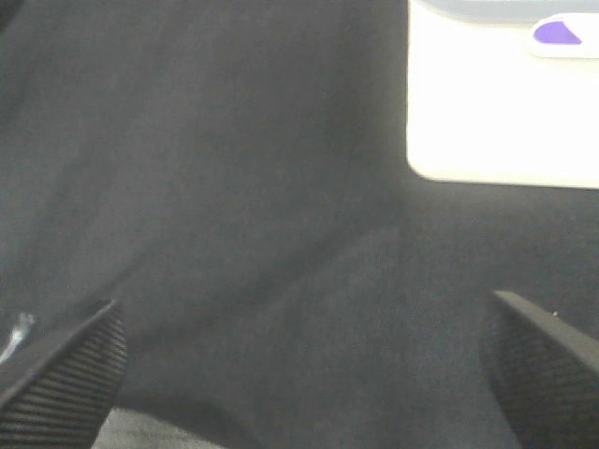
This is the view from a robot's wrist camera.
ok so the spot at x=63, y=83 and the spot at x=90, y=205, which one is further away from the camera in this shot The spot at x=63, y=83.
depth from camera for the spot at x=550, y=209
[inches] 16.6 inches.
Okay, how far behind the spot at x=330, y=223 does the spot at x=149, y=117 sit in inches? 3.8 inches.
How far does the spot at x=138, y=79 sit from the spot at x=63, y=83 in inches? 3.7 inches.
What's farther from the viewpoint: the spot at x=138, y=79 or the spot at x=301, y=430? The spot at x=138, y=79.
